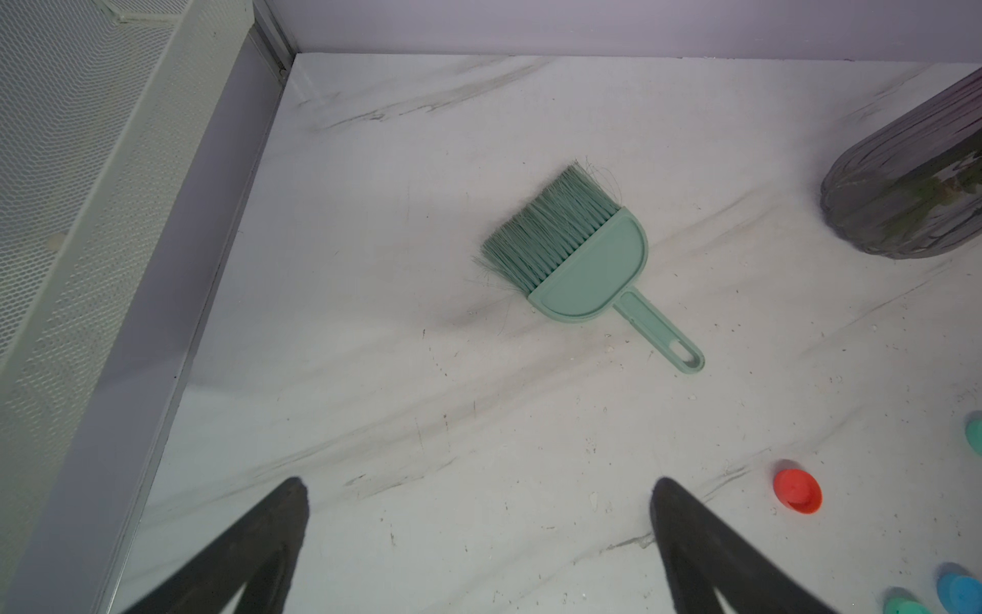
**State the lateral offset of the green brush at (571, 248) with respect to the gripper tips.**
Close to 0.078 m to the right.

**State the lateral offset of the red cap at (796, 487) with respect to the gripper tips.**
Close to 0.223 m to the right.

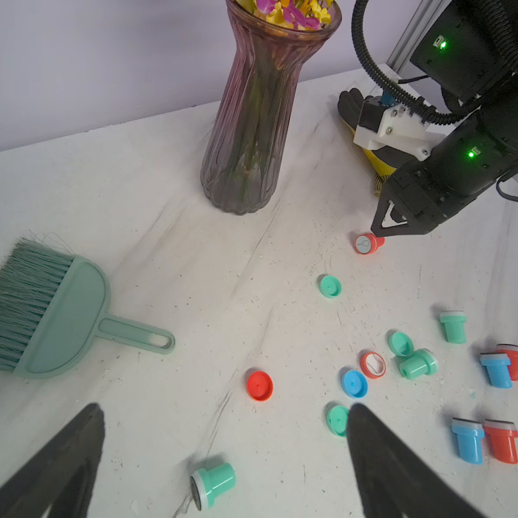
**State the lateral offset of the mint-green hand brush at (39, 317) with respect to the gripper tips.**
Close to 0.188 m to the left.

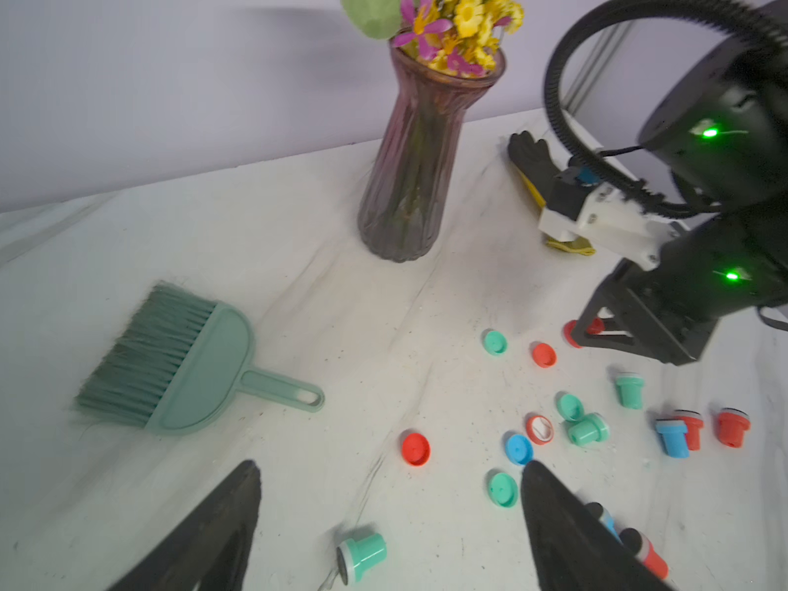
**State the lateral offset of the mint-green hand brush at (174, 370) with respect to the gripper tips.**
Close to 0.198 m to the left.

